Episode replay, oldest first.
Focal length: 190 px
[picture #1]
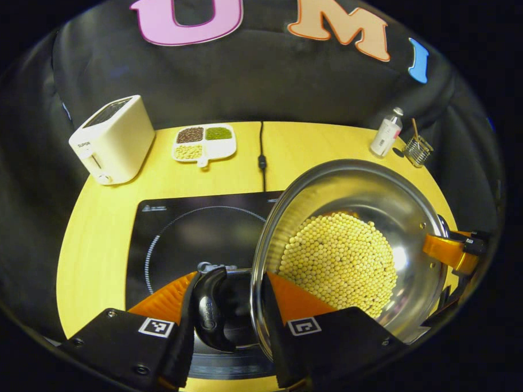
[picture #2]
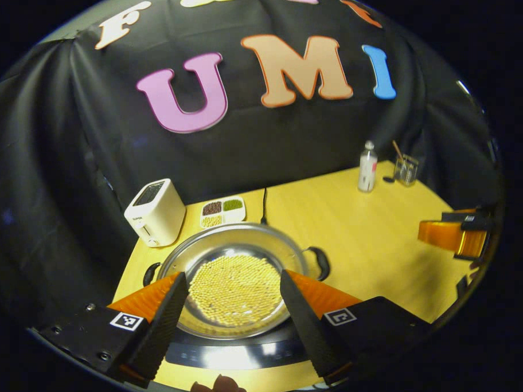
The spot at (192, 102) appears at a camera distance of 486 mm.
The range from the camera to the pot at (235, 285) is 326 mm.
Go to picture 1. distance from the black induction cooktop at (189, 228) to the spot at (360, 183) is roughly 240 mm
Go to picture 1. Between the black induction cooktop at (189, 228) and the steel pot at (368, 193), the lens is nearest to the steel pot.
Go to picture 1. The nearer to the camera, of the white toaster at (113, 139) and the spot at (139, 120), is the white toaster at (113, 139).
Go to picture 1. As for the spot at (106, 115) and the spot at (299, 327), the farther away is the spot at (106, 115).
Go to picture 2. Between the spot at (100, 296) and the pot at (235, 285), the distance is 736 mm.
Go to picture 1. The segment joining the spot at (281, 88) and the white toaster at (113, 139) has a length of 448 mm.
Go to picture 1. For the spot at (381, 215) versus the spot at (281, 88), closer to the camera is the spot at (381, 215).
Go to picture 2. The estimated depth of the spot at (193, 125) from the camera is 534 mm.
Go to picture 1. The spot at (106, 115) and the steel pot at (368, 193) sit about 529 mm from each other.
